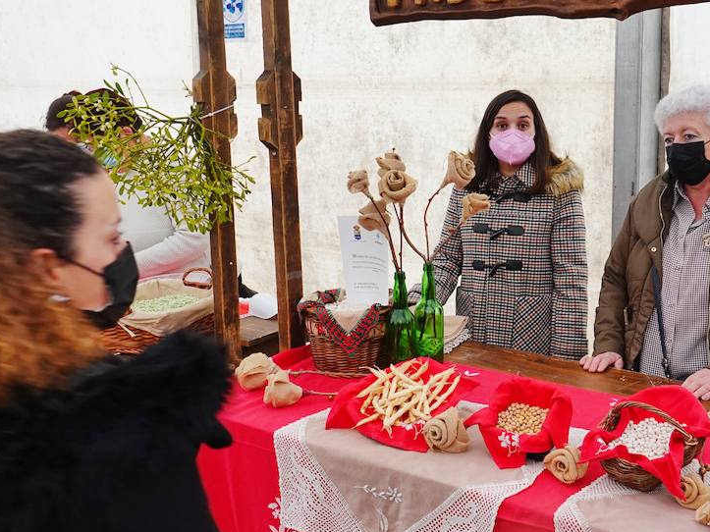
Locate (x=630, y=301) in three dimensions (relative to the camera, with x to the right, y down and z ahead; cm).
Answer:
(93, 12, 257)

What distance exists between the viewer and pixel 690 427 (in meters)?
1.47

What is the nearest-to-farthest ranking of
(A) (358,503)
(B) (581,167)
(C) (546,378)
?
(A) (358,503), (C) (546,378), (B) (581,167)

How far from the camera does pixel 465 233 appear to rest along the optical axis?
10.1 feet

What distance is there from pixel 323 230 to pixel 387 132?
720 millimetres

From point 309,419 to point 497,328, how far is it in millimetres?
1268

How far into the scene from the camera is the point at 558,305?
294 cm

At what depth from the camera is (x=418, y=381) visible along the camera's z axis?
1944 millimetres

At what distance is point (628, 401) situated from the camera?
4.95 ft

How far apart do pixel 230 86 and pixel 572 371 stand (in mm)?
1346

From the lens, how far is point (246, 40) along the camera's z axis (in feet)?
14.9

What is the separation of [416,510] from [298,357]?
0.87 metres

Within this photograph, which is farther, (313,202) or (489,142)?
(313,202)

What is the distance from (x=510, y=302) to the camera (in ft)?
9.79

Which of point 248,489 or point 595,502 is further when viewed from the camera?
point 248,489

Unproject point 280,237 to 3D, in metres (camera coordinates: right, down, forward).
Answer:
(-0.22, -0.09, 2.44)

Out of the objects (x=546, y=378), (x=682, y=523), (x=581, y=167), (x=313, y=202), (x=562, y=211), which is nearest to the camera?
(x=682, y=523)

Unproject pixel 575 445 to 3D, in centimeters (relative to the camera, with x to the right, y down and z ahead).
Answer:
(48, 39, 168)

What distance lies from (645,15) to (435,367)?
188 centimetres

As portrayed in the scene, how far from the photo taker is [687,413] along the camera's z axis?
1.51m

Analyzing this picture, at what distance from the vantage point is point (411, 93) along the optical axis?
3853 mm

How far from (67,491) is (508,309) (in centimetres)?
228

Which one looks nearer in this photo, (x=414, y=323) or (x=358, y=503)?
(x=358, y=503)
